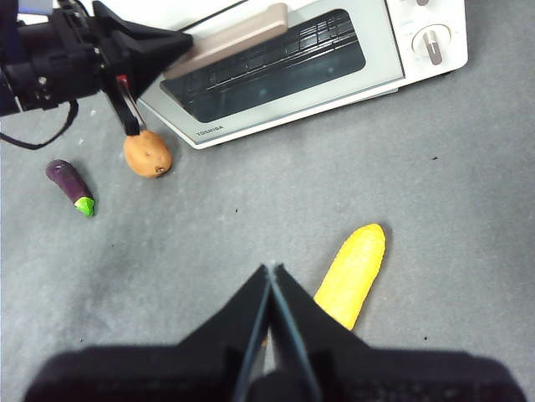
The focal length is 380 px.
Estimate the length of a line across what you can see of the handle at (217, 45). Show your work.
Actual size ≈ 12.5 cm
Endpoints: (169, 67), (287, 14)
Size in the image = √((287 - 169)² + (67 - 14)²) = 129 px
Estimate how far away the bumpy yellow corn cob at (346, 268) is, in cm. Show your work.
Actual size ≈ 4.1 cm
Endpoints: (333, 261), (372, 281)
Size in the image = √((372 - 333)² + (281 - 261)²) = 44 px
Distance from the camera = focal length × actual size / size in the image = 380 × 4.1 / 44 = 35.4 cm
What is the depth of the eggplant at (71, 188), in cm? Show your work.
Actual size ≈ 3.9 cm
Endpoints: (65, 194), (82, 178)
Size in the image = √((82 - 65)² + (194 - 178)²) = 23 px
Distance from the camera = focal length × actual size / size in the image = 380 × 3.9 / 23 = 64.4 cm
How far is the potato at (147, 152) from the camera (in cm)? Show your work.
Actual size ≈ 6.1 cm
Endpoints: (128, 163), (165, 144)
Size in the image = √((165 - 128)² + (163 - 144)²) = 42 px
Distance from the camera = focal length × actual size / size in the image = 380 × 6.1 / 42 = 55.2 cm
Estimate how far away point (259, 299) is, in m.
0.10
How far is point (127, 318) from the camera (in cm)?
49.7
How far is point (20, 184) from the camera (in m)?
0.78
